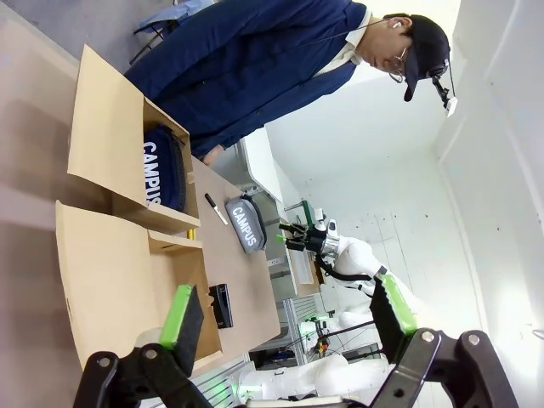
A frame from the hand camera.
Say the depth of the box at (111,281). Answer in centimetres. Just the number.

33.8

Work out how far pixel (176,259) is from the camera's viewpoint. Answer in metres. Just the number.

0.653

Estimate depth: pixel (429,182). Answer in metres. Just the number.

3.579

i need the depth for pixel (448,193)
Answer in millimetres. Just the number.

3463

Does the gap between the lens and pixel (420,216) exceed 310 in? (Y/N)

N

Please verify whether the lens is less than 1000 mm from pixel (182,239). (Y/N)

Y

